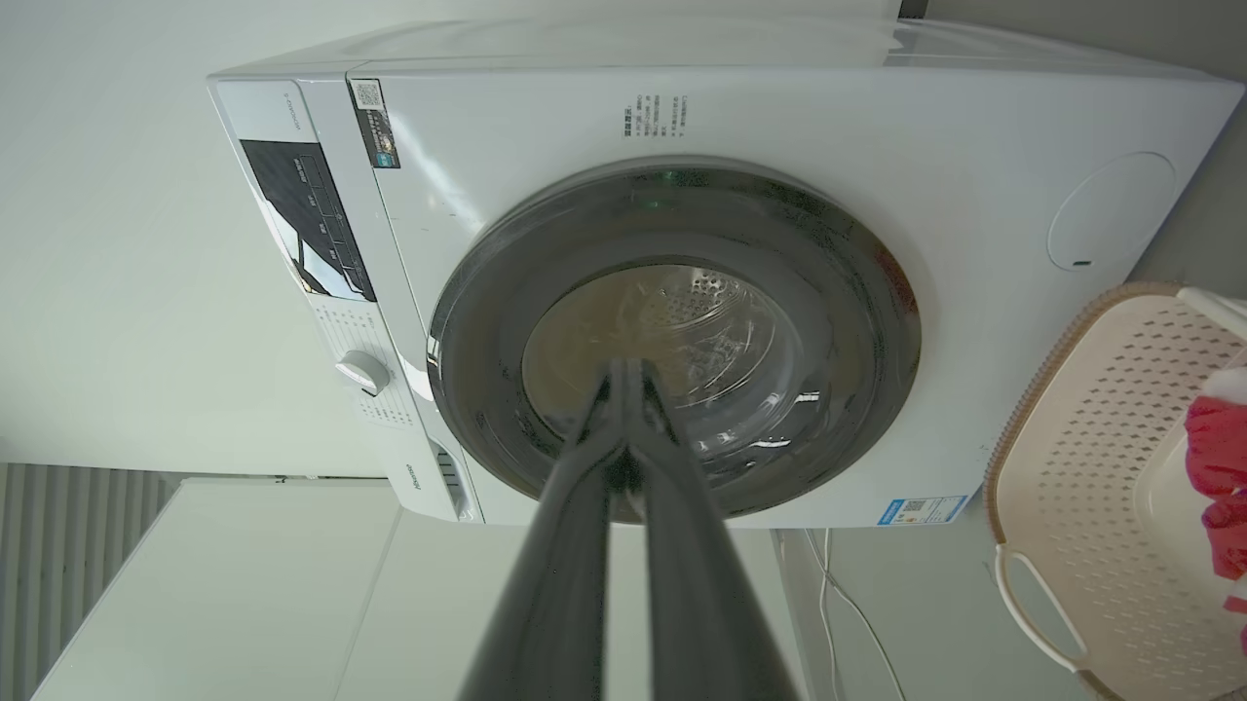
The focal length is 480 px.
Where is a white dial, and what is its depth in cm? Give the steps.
Location: (357, 366)
Opposite edges: (346, 355), (384, 386)
Apparent size = √((384 − 346)² + (386 − 355)²) = 49 px
Real size ≈ 5.3 cm
Depth = focal length × real size ÷ apparent size = 480 × 5.3 ÷ 49 = 51.9 cm
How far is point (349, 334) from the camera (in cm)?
50.8
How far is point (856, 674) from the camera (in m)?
1.063
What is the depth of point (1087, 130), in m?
0.386
